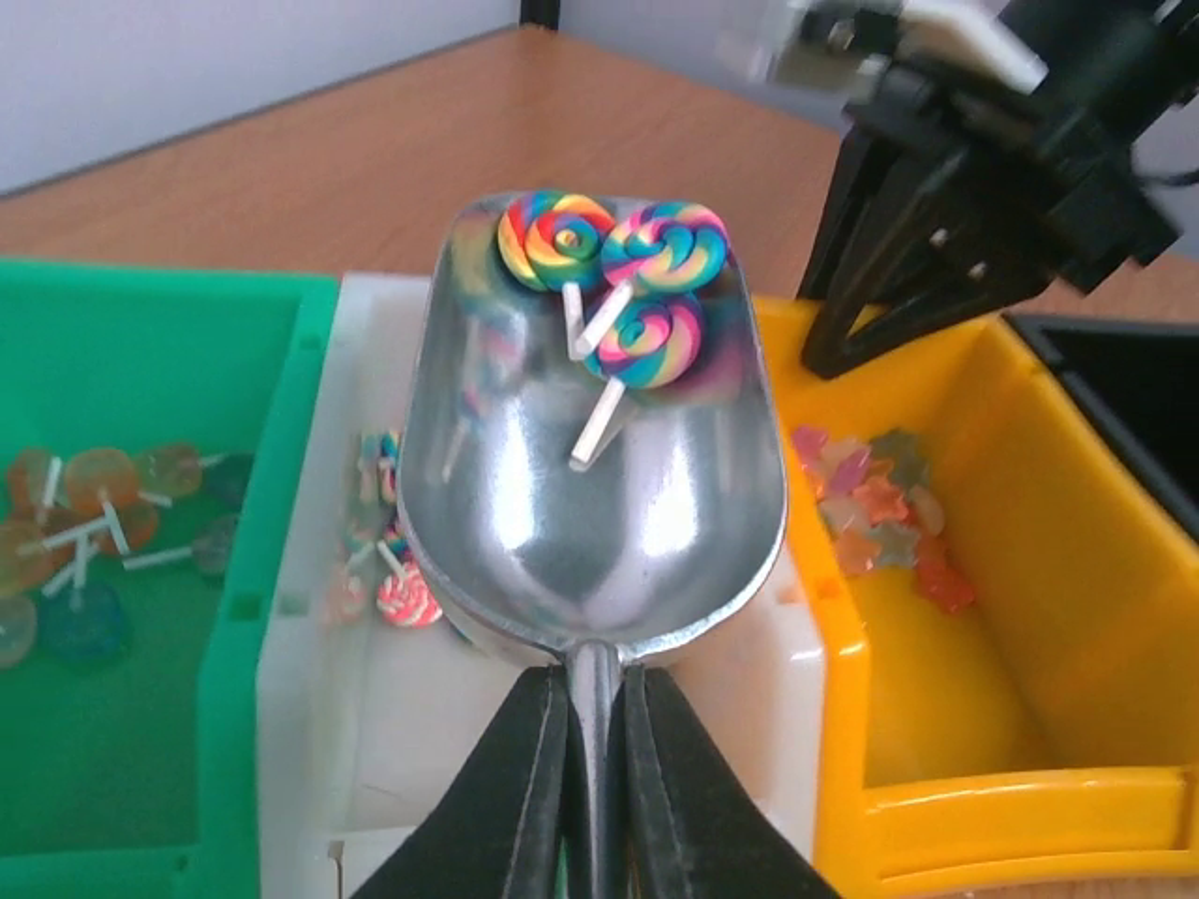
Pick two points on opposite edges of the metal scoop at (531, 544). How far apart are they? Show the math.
Real size ~ 5.0 cm
Endpoints: (403, 520), (757, 587)
Size in pixels = sqrt((757 - 403)**2 + (587 - 520)**2) = 360 px
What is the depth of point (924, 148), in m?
0.215
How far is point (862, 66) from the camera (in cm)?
19.8
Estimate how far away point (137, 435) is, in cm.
25.8
